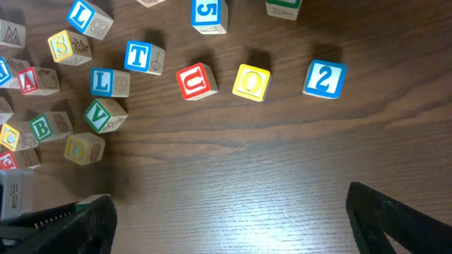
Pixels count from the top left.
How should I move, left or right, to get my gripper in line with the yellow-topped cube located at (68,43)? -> In the photo, the yellow-topped cube located at (68,43) is found to the left of the gripper.
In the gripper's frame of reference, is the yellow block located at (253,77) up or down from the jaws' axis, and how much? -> The TCP, moving up or down in the gripper's own frame to center on the yellow block located at (253,77), needs to go 2.3 centimeters up.
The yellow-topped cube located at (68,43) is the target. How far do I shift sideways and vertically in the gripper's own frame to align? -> The sideways and vertical offset from the gripper's axis to the yellow-topped cube located at (68,43) is 18.1 centimeters to the left and 4.9 centimeters up.
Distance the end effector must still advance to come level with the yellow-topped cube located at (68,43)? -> Counting only the direction the gripper points, the yellow-topped cube located at (68,43) is ahead of the jaw tips by 20.6 centimeters.
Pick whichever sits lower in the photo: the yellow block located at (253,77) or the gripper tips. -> The gripper tips are lower in the photo.
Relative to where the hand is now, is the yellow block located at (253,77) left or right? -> With the gripper as reference, the yellow block located at (253,77) sits to the right.
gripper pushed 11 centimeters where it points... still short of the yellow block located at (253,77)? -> Yes
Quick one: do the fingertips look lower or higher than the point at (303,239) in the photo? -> The fingertips are higher in the photo.
